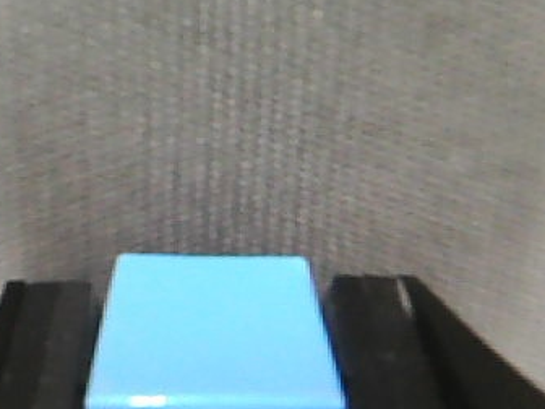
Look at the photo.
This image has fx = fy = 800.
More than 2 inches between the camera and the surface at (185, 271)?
yep

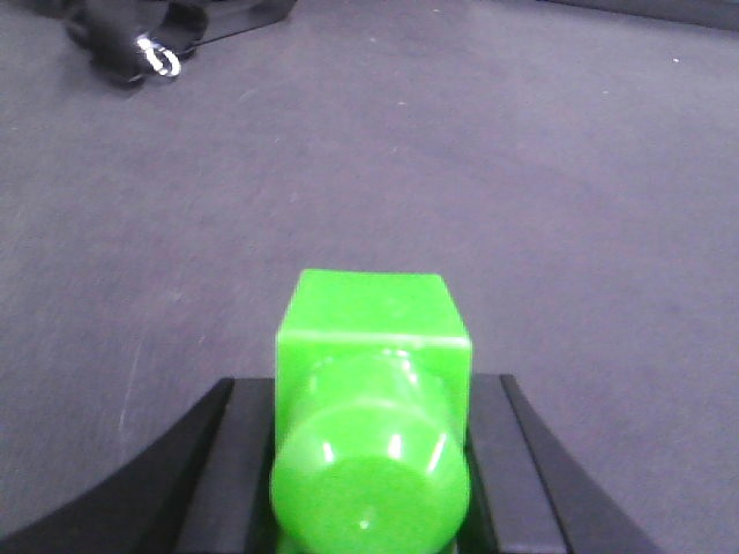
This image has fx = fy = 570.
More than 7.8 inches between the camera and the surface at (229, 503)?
nope

